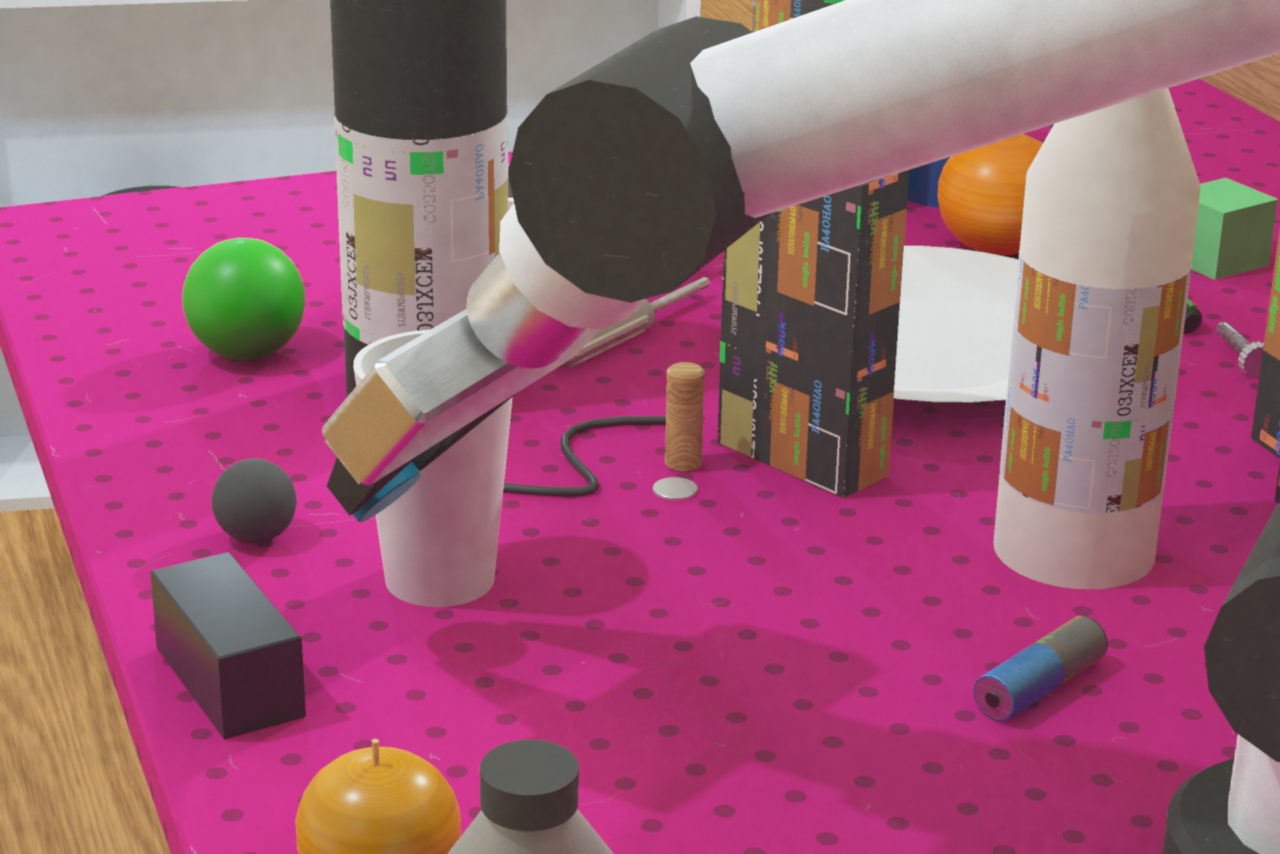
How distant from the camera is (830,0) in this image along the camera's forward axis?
1479 mm

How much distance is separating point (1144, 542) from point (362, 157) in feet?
1.401

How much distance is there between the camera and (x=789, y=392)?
1204 millimetres

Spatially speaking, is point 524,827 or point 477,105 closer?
point 524,827

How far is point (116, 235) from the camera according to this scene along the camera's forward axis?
150.2cm

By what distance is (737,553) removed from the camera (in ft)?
3.768

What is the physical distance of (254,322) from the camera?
1301 millimetres

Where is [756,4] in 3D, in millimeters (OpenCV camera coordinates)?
(73, -263, 1515)

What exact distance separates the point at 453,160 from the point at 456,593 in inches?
9.37

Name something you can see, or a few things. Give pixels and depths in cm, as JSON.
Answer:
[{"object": "bolt", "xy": [1244, 348], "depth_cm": 133.4}, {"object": "box", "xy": [816, 336], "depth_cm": 117.9}]

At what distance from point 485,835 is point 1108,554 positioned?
46.6cm

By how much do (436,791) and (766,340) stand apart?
0.390 metres

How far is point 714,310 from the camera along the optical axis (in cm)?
141.1

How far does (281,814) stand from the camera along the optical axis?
95.2 cm

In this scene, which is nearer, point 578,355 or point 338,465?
point 338,465

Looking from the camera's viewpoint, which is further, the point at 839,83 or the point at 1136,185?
the point at 1136,185

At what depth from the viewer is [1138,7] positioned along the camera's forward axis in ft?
2.458

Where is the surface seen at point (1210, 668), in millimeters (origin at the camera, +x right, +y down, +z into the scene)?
(197, 84, 842)
